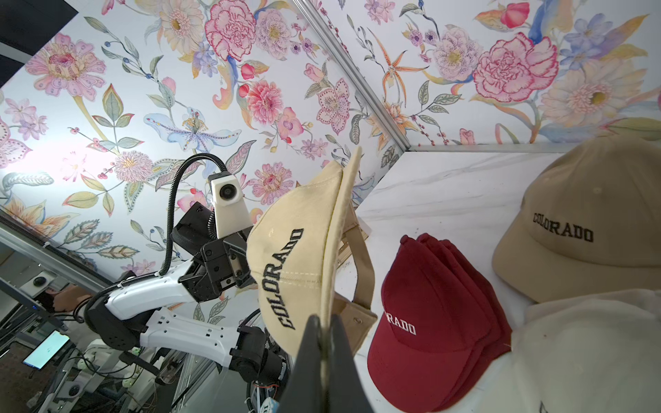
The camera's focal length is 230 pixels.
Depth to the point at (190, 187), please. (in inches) around 29.7 inches
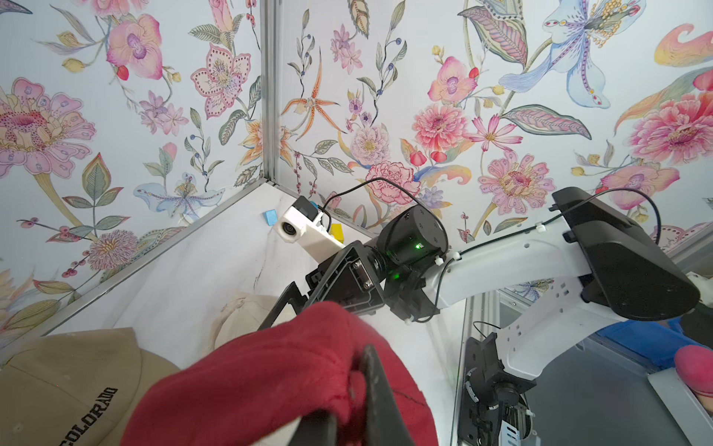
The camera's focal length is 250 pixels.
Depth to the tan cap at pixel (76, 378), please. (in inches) around 13.3 inches
